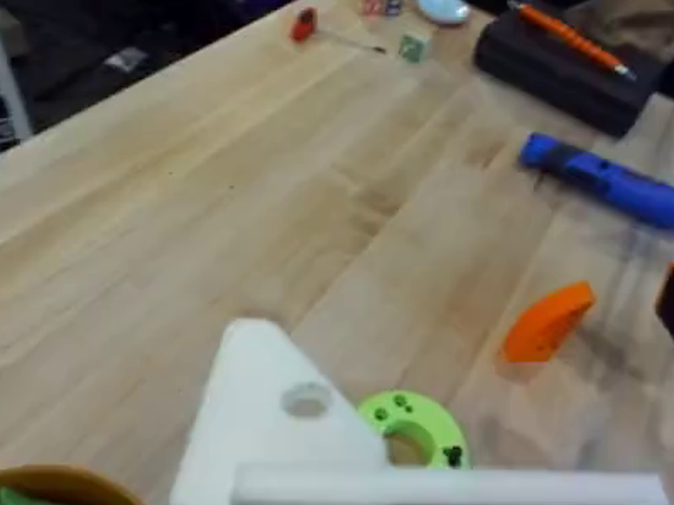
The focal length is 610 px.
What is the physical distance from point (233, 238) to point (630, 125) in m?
0.531

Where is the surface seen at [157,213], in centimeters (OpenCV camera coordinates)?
(-16.0, -3.5, 56.6)

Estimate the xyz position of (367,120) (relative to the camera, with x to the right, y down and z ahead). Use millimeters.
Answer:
(36, -154, 716)

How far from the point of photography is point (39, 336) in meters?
0.466

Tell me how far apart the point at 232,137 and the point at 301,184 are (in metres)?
0.097

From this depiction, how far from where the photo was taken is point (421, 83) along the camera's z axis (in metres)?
0.796

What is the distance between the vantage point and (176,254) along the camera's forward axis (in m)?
0.538

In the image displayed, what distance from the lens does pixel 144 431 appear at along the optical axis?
0.430 meters

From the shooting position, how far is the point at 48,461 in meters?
0.408

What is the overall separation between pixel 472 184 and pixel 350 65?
0.808ft

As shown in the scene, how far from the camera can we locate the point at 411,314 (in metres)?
0.534

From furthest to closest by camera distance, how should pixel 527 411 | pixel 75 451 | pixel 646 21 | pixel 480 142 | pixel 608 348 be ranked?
1. pixel 646 21
2. pixel 480 142
3. pixel 608 348
4. pixel 527 411
5. pixel 75 451

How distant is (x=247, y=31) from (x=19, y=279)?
454mm

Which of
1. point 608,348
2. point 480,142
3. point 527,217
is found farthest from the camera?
point 480,142

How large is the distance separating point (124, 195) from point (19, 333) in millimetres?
160

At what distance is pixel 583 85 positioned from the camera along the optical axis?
2.508ft

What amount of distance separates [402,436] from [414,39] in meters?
0.554

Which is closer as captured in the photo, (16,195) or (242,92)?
(16,195)

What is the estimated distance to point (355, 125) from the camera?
70.7 centimetres

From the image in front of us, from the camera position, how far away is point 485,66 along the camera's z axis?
83.3cm

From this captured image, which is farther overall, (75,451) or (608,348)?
(608,348)

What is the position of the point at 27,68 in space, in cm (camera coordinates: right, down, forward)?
(-101.5, -60.8, 210.8)

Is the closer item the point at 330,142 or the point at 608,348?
the point at 608,348
